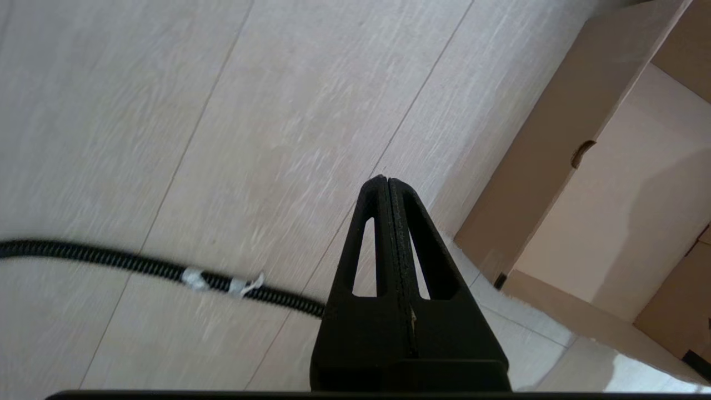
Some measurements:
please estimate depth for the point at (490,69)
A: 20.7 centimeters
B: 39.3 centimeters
B: 39.3 centimeters
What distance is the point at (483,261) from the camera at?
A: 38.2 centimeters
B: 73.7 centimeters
A: 38.2 centimeters
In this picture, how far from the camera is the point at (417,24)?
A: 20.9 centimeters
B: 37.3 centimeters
B: 37.3 centimeters
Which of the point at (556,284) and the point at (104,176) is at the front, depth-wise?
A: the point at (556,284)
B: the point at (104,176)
B: the point at (104,176)
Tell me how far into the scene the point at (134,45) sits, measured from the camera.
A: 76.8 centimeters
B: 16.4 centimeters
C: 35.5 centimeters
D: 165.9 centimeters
C: 35.5 centimeters
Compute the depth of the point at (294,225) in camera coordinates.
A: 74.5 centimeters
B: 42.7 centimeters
B: 42.7 centimeters
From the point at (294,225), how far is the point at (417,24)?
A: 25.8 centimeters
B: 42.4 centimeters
A: 25.8 centimeters
